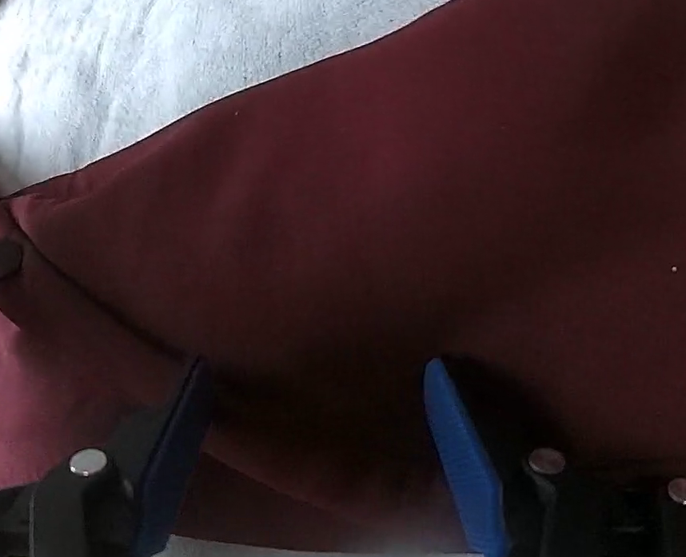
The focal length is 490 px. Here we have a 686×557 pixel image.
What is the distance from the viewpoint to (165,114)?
0.223 metres

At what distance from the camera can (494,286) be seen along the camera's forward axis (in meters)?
0.115

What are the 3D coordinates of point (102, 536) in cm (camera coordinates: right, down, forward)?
(-3.7, 4.1, 6.2)

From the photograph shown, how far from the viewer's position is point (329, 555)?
13.0 cm

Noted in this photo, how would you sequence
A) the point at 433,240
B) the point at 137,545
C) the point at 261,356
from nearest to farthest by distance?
the point at 137,545 < the point at 433,240 < the point at 261,356

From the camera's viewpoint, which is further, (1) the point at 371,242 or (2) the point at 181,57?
(2) the point at 181,57

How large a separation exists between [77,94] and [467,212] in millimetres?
294

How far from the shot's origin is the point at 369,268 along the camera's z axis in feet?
0.425

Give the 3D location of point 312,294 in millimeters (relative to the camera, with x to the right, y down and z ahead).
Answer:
(-9, 4, 137)

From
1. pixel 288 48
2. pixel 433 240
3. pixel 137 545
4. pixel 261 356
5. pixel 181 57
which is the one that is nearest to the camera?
pixel 137 545

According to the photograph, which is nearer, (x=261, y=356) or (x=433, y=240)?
(x=433, y=240)

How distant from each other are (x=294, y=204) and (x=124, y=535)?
0.338 feet

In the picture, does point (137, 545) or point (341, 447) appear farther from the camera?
point (341, 447)

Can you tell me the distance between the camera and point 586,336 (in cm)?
10.4

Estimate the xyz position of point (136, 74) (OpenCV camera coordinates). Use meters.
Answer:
(-0.120, -0.118, 0.250)

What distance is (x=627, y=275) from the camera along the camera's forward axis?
101 mm

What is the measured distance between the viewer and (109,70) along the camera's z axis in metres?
0.271

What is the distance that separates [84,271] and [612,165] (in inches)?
7.77

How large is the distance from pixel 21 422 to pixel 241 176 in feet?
0.577

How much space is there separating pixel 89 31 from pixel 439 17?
306mm

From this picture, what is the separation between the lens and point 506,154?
11.4 centimetres

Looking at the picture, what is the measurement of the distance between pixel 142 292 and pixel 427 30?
0.435ft

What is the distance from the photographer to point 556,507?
66 mm
